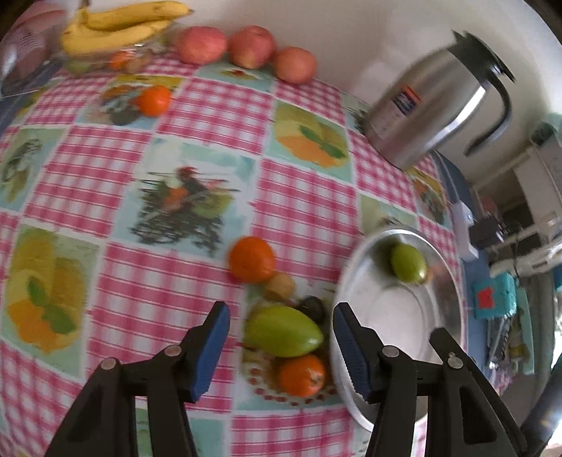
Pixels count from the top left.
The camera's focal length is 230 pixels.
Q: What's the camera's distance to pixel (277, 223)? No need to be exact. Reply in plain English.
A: Its depth is about 21 cm.
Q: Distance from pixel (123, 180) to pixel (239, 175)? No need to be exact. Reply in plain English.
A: Somewhere around 11 cm.
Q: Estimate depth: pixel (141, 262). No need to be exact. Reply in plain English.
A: Looks like 16 cm.
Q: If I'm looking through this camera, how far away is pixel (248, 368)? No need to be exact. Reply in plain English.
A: It's 16 cm away.
